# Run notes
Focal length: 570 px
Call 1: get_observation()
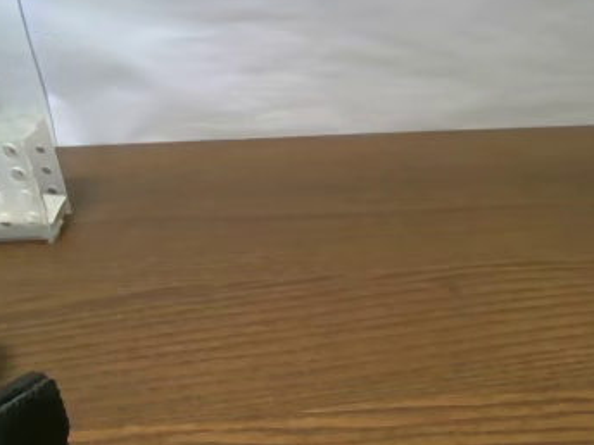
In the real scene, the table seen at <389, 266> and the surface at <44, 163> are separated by 271 millimetres, point to point.
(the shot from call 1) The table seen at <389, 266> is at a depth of 421 millimetres.
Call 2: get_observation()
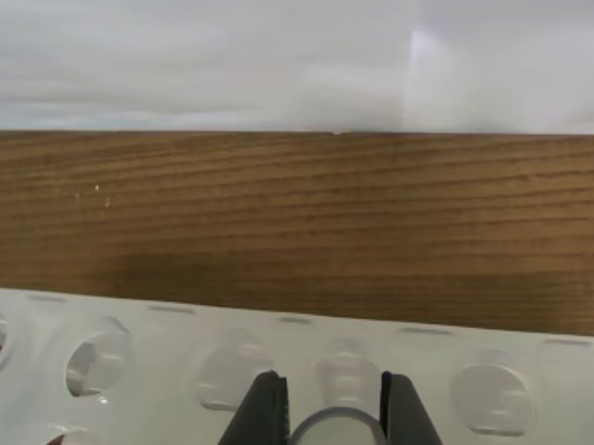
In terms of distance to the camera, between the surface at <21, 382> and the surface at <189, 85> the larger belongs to the surface at <189, 85>.
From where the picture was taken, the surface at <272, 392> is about 92 millimetres away.
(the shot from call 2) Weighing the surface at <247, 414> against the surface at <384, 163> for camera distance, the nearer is the surface at <247, 414>.
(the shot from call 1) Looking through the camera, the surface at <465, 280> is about 404 millimetres away.
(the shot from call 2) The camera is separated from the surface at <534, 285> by 227 millimetres.
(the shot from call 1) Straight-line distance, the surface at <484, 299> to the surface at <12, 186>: 355 millimetres.
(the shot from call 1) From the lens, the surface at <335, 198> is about 508 millimetres away.
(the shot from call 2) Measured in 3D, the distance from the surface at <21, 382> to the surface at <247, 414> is 70 millimetres.
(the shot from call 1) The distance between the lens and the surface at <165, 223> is 482 millimetres.
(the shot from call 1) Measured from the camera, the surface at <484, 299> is 384 millimetres away.
